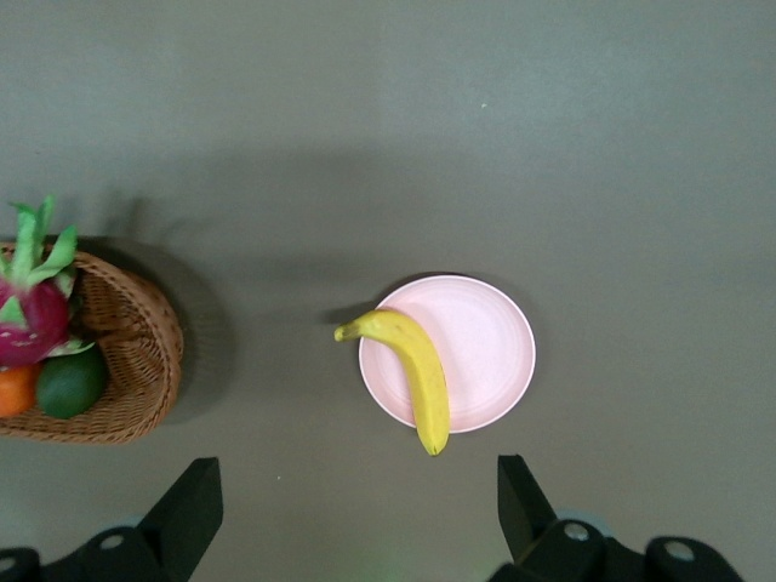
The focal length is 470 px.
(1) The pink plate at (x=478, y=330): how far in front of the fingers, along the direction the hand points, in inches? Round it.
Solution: 14 inches.
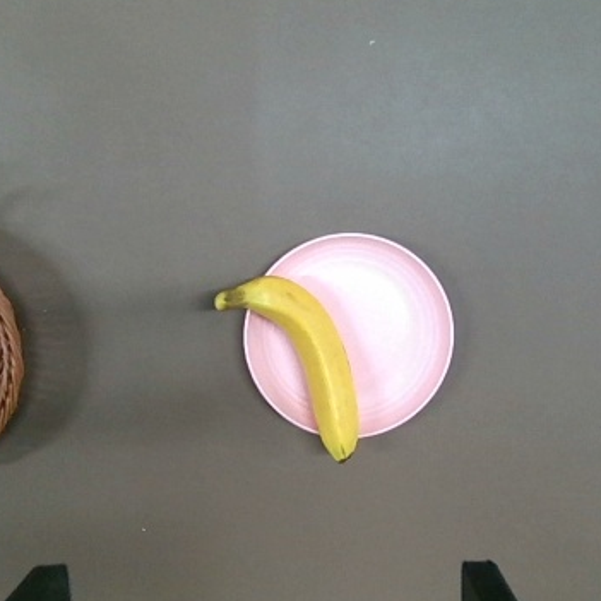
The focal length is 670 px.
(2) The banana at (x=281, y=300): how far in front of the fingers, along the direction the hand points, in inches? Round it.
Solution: 17 inches.
